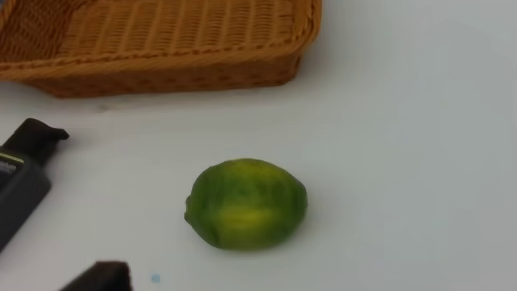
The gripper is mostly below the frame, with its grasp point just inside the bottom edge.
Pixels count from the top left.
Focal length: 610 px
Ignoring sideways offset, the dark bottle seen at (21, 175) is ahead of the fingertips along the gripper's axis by 0.318 m.
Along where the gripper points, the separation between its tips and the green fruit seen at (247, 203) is 0.249 m.
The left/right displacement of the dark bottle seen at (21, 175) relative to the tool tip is 0.217 m left.
